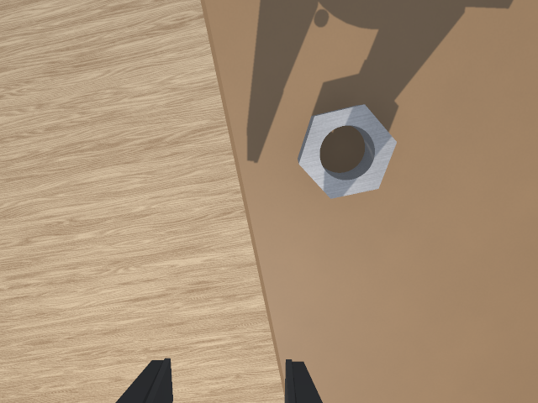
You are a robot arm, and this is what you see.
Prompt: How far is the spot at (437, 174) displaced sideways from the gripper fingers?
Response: 8.2 centimetres to the right.

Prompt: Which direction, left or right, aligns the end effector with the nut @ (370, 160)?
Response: Right.

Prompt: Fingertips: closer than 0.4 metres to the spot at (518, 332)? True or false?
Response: True.

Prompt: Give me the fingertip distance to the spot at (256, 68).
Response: 11.2 centimetres.

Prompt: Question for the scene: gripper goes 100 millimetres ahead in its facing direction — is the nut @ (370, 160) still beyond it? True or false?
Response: False.

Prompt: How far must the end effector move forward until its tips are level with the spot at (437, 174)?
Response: 6.7 centimetres.

